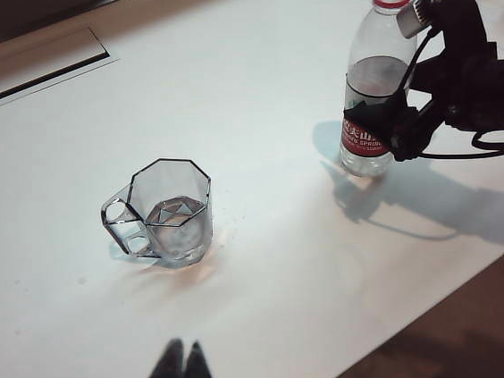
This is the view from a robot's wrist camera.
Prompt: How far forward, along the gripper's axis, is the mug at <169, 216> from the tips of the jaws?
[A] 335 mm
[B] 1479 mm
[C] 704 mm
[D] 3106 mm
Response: [A] 335 mm

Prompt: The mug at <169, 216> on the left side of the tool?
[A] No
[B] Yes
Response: [B] Yes

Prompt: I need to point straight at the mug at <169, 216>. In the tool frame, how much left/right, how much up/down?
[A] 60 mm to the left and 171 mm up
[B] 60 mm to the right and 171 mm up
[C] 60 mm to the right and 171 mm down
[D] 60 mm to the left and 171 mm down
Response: [D] 60 mm to the left and 171 mm down

